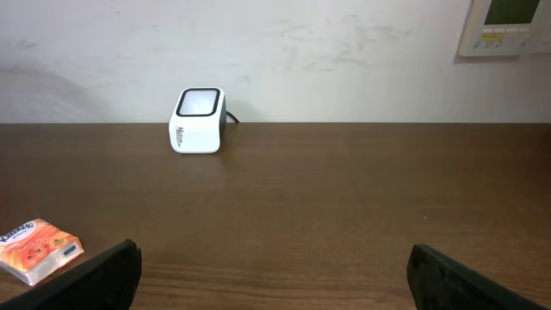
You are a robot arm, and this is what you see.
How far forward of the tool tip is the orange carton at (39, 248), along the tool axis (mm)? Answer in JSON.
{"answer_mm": 146}
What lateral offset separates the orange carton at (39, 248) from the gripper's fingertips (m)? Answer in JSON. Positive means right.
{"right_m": -0.243}
